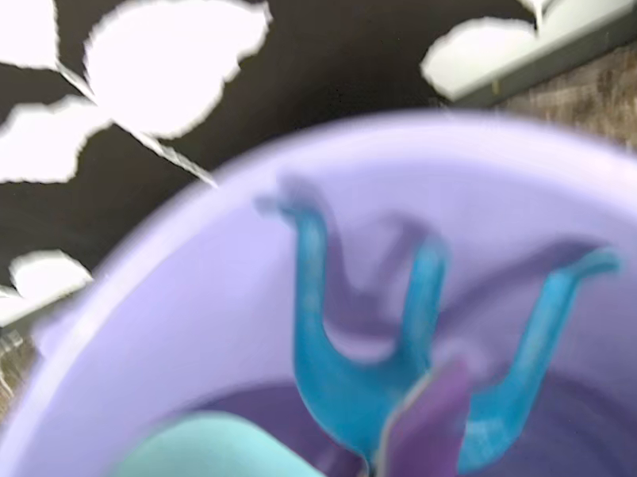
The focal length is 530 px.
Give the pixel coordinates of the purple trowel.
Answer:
[420, 452]

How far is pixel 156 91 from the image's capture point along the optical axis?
0.312 meters

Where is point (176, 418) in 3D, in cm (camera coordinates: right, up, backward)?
(-4.3, -5.3, -16.7)

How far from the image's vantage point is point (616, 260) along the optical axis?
10.7cm

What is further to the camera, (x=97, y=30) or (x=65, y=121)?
(x=65, y=121)

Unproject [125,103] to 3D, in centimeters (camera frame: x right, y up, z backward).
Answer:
(-10.7, 7.1, -31.6)

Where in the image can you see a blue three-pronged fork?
[357, 378]

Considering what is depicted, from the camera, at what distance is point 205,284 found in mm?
149

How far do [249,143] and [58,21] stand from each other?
125mm

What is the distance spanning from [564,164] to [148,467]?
138 millimetres

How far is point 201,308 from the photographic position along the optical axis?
0.154 m

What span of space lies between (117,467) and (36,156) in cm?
23.9

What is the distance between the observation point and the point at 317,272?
141 millimetres

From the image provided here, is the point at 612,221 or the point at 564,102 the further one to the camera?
the point at 564,102

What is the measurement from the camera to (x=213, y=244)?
14.1cm

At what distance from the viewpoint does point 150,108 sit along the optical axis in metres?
0.322

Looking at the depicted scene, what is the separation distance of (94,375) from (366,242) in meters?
0.079

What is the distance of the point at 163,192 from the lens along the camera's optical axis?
1.267 feet

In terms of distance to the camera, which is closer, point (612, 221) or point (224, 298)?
point (612, 221)
